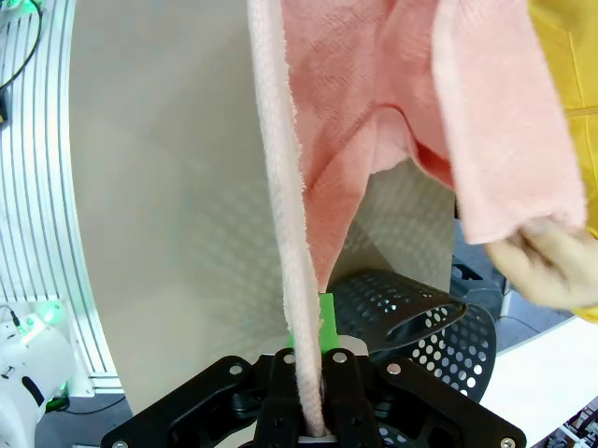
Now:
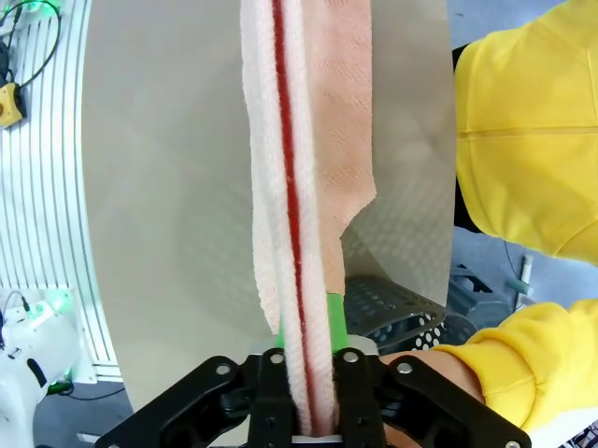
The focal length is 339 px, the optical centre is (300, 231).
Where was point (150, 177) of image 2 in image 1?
[145, 177]
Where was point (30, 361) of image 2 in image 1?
[25, 379]
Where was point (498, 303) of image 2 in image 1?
[488, 290]
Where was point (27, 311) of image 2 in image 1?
[17, 326]
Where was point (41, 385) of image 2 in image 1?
[39, 404]
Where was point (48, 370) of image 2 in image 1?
[44, 386]
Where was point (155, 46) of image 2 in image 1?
[146, 38]
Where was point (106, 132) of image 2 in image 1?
[95, 131]
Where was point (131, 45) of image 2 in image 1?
[120, 38]
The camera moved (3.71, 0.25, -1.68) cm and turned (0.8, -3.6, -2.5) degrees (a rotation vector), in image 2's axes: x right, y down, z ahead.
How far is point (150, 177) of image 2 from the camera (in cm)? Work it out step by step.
Same point in image 1: (145, 177)
Lens distortion: too large to triangulate
Depth by eye ≈ 45.9 cm
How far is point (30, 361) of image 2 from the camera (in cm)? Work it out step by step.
Same point in image 1: (25, 379)
Lens distortion: too large to triangulate
Depth by eye ≈ 44.5 cm
